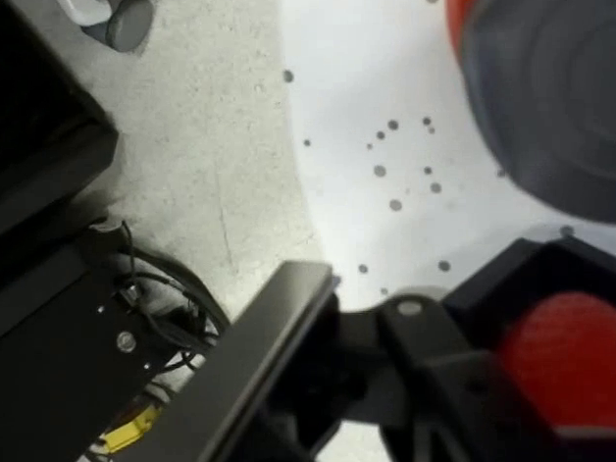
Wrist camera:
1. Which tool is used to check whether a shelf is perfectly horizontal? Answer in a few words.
A spirit level
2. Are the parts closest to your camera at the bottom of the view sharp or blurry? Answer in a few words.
Blurry, out of focus
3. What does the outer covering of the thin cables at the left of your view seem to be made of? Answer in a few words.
Plastic or rubber
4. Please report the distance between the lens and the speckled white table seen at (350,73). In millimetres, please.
164
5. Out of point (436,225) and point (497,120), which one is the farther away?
point (436,225)
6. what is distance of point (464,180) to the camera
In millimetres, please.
165
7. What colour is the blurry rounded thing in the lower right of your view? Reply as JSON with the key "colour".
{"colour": "red"}
